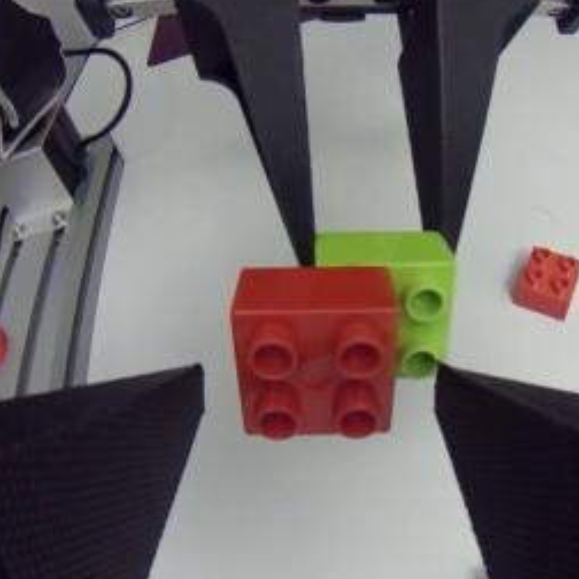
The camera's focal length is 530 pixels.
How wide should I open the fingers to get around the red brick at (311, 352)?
30 millimetres.
